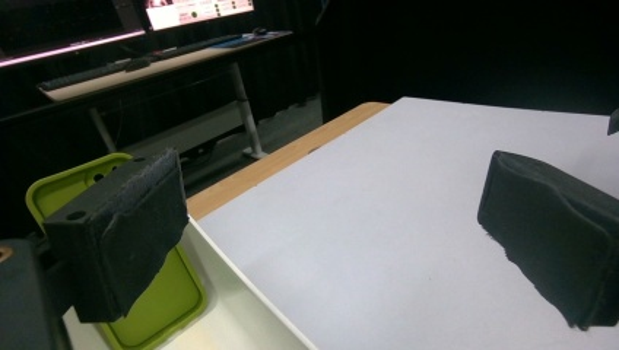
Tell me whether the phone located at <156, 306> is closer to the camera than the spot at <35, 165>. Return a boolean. True
